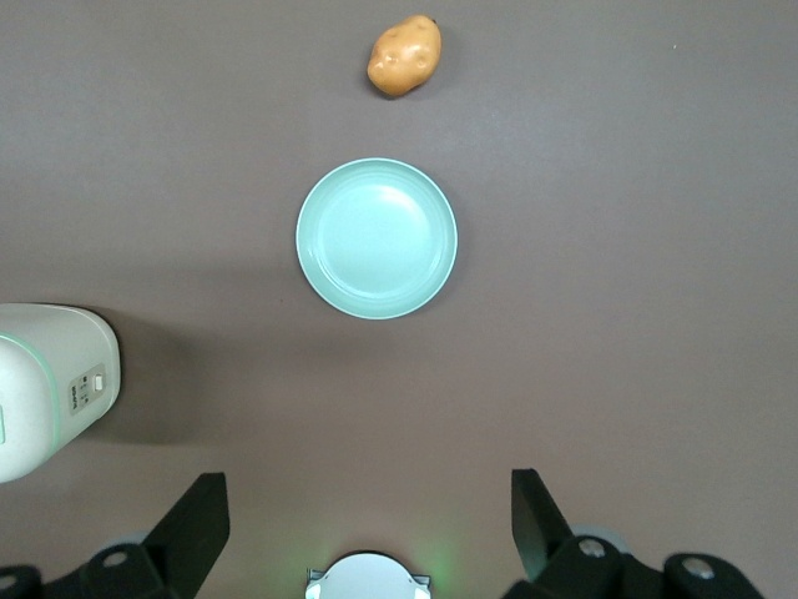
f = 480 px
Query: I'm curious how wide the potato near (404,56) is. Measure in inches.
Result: 3.6 in
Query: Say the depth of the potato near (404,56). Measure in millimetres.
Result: 522 mm
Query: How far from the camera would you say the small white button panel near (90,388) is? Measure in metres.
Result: 0.572 m
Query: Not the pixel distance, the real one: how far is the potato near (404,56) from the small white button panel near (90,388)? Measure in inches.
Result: 21.0 in
